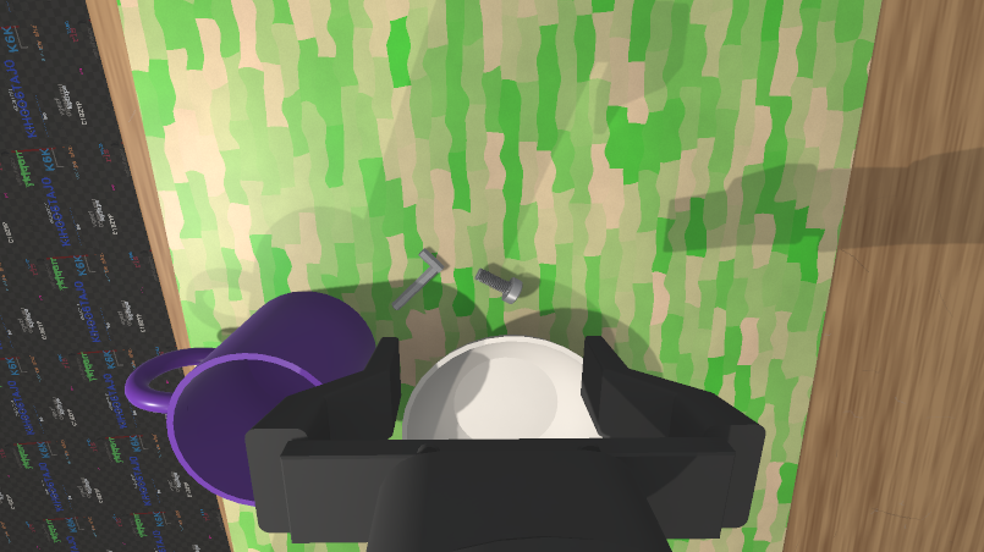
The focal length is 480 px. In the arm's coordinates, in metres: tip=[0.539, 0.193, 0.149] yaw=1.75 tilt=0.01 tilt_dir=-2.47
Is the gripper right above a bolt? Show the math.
Bolt: pixel (501, 285)
Going straight down, the gripper lands at: (479, 260)
Gap right in the image ≈ 0.012 m
Gap up in the image ≈ -0.012 m
Image right, in the arm's axes = (cos(yaw), sin(yaw)) = (cos(1.75), sin(1.75)) = (-0.178, 0.984)
Image up, in the arm's axes = (-sin(yaw), cos(yaw)) = (-0.984, -0.178)
Move = gap right * image right + gap up * image up = 0.012 * (-0.178, 0.984) + (-0.012) * (-0.984, -0.178) = (0.010, 0.014) m
Target = tip + move = (0.539, 0.193) + (0.010, 0.014) = (0.549, 0.207) m
Length of the move = sqrt(0.010^2 + 0.014^2) = 0.017 m
Lined up (within 0.02 m)? 0.017 < 0.02, so yes
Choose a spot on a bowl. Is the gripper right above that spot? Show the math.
Bowl: pixel (500, 393)
Going straight down, the gripper lands at: (479, 260)
Gap right in the image ≈ 0.013 m
Gap up in the image ≈ -0.087 m
Image right, in the arm's axes = (cos(yaw), sin(yaw)) = (cos(1.75), sin(1.75)) = (-0.178, 0.984)
Image up, in the arm's axes = (-sin(yaw), cos(yaw)) = (-0.984, -0.178)
Move = gap right * image right + gap up * image up = 0.013 * (-0.178, 0.984) + (-0.087) * (-0.984, -0.178) = (0.083, 0.028) m
Target = tip + move = (0.539, 0.193) + (0.083, 0.028) = (0.622, 0.221) m
Length of the move = sqrt(0.083^2 + 0.028^2) = 0.088 m
Lined up (within 0.02 m)? 0.088 >= 0.02, so no
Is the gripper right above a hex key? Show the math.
Hex key: pixel (421, 280)
Going straight down, the gripper lands at: (479, 260)
Gap right in the image ≈ -0.035 m
Gap up in the image ≈ -0.011 m
Image right, in the arm's axes = (cos(yaw), sin(yaw)) = (cos(1.75), sin(1.75)) = (-0.178, 0.984)
Image up, in the arm's axes = (-sin(yaw), cos(yaw)) = (-0.984, -0.178)
Move = gap right * image right + gap up * image up = -0.035 * (-0.178, 0.984) + (-0.011) * (-0.984, -0.178) = (0.017, -0.032) m
Target = tip + move = (0.539, 0.193) + (0.017, -0.032) = (0.556, 0.161) m
Length of the move = sqrt(0.017^2 + (-0.032)^2) = 0.036 m
Lined up (within 0.02 m)? 0.036 >= 0.02, so no
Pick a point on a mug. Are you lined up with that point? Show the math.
Mug: pixel (249, 386)
Going straight down, the gripper lands at: (479, 260)
Gap right in the image ≈ -0.140 m
Gap up in the image ≈ -0.075 m
Image right, in the arm's axes = (cos(yaw), sin(yaw)) = (cos(1.75), sin(1.75)) = (-0.178, 0.984)
Image up, in the arm's axes = (-sin(yaw), cos(yaw)) = (-0.984, -0.178)
Move = gap right * image right + gap up * image up = -0.140 * (-0.178, 0.984) + (-0.075) * (-0.984, -0.178) = (0.099, -0.124) m
Target = tip + move = (0.539, 0.193) + (0.099, -0.124) = (0.638, 0.069) m
Length of the move = sqrt(0.099^2 + (-0.124)^2) = 0.159 m
Lined up (within 0.02 m)? 0.159 >= 0.02, so no
